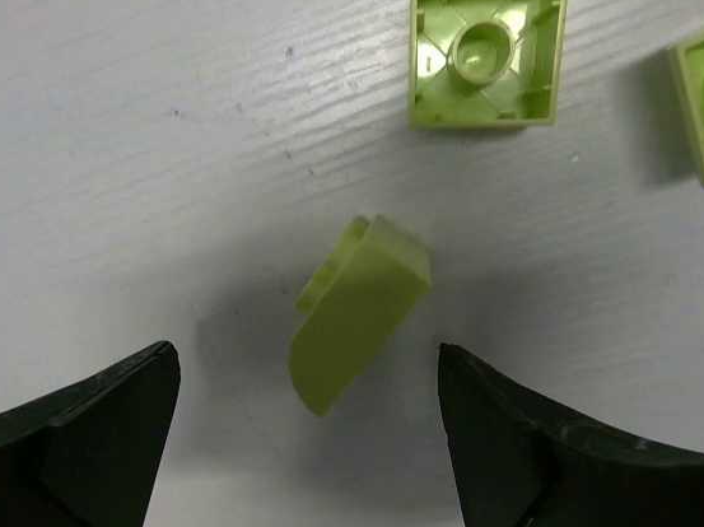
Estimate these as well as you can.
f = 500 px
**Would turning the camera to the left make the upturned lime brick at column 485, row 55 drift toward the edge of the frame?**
Yes.

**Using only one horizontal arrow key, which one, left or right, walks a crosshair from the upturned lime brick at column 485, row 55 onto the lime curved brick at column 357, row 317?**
Left.

